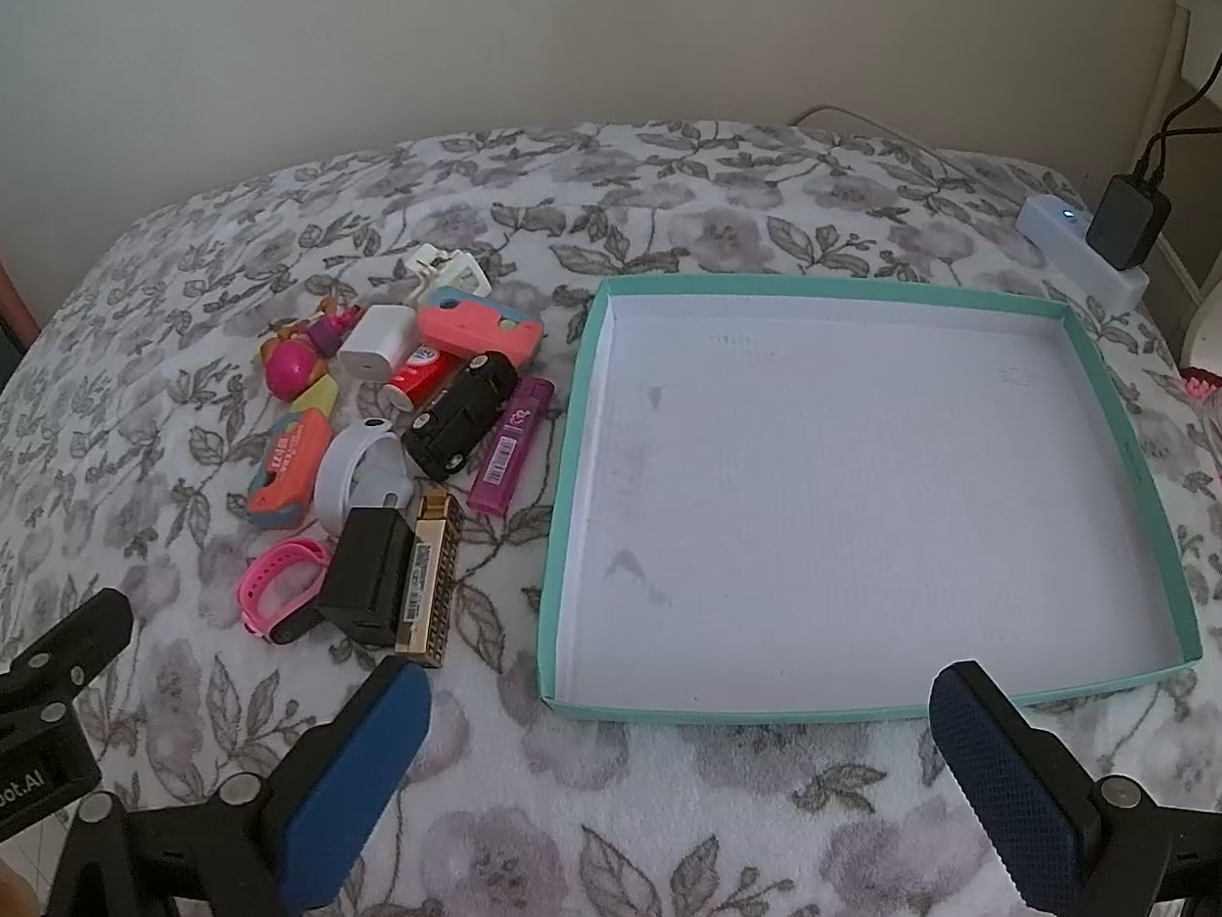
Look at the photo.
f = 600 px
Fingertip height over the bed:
11.2 centimeters.
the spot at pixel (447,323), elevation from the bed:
3.4 centimeters.
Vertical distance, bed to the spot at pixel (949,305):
1.8 centimeters.
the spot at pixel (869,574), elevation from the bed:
0.0 centimeters.
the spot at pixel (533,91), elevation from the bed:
3.0 centimeters.
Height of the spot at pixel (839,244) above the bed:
0.0 centimeters.
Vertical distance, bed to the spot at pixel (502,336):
2.2 centimeters.
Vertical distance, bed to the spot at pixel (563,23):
10.2 centimeters.
